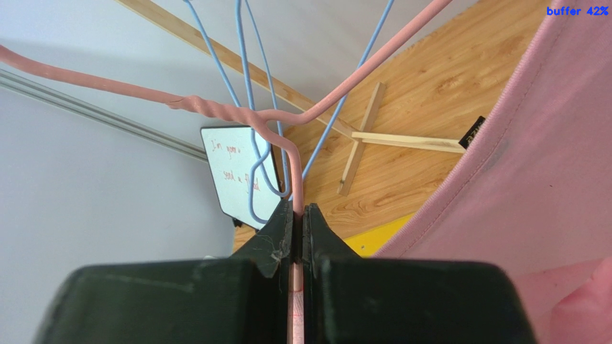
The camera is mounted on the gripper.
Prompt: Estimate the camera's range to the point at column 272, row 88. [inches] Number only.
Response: 21.3

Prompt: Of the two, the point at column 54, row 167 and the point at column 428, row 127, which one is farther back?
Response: point at column 54, row 167

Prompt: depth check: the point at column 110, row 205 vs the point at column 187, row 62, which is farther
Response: point at column 110, row 205

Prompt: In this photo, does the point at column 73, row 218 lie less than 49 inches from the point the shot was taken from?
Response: Yes

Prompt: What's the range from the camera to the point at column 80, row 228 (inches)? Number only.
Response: 31.5

